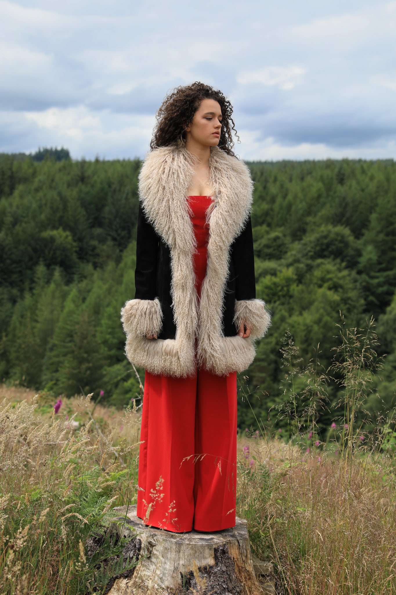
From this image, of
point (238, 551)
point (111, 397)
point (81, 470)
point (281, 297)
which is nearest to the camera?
point (238, 551)

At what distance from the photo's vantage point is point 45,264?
260ft

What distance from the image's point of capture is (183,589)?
268 cm

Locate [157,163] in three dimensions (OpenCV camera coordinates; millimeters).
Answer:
(-216, -720, 3033)

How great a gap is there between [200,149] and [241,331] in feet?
3.40

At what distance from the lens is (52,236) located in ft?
261

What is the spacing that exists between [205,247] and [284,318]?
40005 millimetres

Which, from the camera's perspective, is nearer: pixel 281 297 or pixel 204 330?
pixel 204 330

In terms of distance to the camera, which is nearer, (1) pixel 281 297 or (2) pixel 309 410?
(2) pixel 309 410

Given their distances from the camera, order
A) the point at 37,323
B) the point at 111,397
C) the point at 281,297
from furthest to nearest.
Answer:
the point at 37,323 → the point at 281,297 → the point at 111,397

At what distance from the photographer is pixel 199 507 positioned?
298 centimetres

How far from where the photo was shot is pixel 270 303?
49.6 m

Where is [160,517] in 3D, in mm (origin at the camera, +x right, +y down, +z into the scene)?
(-198, 1162, 2971)

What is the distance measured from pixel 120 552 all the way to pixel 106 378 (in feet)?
141

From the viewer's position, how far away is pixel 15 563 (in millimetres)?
2396

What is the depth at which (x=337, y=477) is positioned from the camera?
3246mm

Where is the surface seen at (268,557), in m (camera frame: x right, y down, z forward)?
(0.39, 1.44, 3.11)

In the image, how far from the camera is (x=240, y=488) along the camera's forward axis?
11.7ft

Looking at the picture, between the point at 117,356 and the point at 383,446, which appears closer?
the point at 383,446

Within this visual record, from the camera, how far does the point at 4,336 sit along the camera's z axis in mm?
54250

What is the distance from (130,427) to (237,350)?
2622 mm

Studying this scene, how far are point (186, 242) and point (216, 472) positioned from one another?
3.98 feet

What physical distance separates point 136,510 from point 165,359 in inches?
41.6
